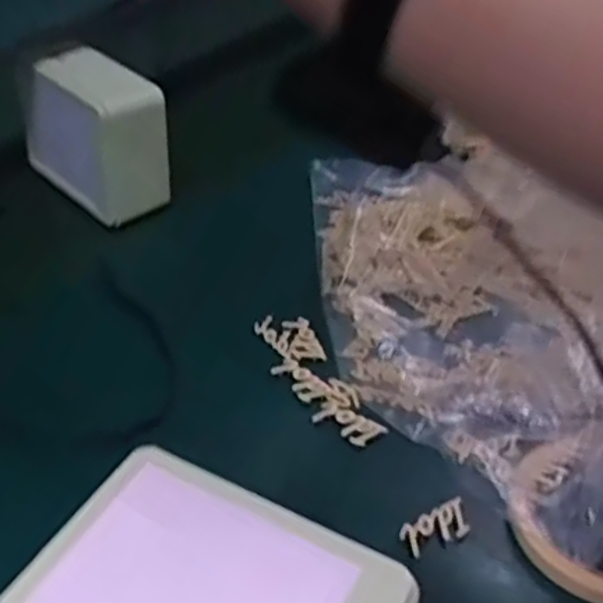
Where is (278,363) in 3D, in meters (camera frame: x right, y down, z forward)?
(-0.014, 0.037, 0.479)

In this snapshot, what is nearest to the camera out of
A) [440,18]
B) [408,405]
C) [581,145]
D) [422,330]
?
[440,18]

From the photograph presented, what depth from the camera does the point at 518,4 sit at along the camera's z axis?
302mm

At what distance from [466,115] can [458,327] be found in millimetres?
159

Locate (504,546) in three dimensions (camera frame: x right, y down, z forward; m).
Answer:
(0.097, 0.117, 0.388)

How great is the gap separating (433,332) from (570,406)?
0.102 meters

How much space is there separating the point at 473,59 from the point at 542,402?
190 millimetres

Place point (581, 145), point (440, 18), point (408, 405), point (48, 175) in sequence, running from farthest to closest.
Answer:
point (48, 175)
point (408, 405)
point (581, 145)
point (440, 18)

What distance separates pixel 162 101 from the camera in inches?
23.04

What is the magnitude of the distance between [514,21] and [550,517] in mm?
229

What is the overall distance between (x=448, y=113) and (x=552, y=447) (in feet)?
0.588

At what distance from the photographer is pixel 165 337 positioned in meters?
0.498

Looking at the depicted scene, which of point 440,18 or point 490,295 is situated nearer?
point 440,18

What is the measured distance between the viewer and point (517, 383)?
45.5 cm

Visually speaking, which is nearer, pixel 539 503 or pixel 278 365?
pixel 539 503

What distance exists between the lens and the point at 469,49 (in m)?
0.351

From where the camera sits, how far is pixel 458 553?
1.280 feet

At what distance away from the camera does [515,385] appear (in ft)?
1.486

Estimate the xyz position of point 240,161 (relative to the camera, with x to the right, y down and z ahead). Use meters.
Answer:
(-0.049, -0.114, 0.648)

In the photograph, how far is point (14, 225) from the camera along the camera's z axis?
58.4 centimetres

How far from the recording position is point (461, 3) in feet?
1.062

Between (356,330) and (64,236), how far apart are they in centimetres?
24.2

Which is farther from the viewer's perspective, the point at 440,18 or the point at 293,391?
the point at 293,391
